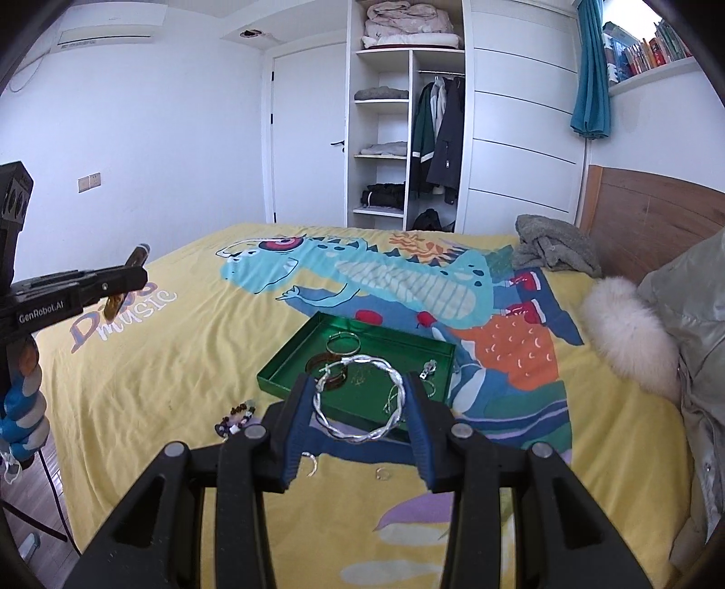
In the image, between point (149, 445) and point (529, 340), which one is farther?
point (529, 340)

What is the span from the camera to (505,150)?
3.944ft

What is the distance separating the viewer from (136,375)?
42.5 cm

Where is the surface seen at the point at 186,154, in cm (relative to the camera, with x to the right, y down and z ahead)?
(-131.6, -114.5, 158.8)

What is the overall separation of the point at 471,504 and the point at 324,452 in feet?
1.161

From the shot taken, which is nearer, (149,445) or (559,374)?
(149,445)

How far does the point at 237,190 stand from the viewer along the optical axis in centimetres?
222.0

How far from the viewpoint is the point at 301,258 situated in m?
0.945

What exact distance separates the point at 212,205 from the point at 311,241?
1.500m

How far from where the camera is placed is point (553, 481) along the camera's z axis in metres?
0.047

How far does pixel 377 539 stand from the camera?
0.239m

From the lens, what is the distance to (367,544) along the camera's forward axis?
9.20 inches

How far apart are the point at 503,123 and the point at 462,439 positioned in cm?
166.1

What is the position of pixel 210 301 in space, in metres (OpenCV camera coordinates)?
(-0.408, -0.011, 0.687)

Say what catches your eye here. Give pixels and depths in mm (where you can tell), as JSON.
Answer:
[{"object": "beaded bracelet", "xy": [236, 417]}, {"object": "brown band", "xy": [320, 363]}, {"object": "small ring", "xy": [383, 474]}, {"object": "silver twisted bangle", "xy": [363, 433]}, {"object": "bed", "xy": [159, 363], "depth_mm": 471}, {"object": "thin hoop", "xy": [343, 343]}]

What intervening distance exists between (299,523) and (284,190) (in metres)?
2.685

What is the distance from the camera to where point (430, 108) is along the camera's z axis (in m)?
1.347

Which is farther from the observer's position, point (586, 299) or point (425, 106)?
point (425, 106)
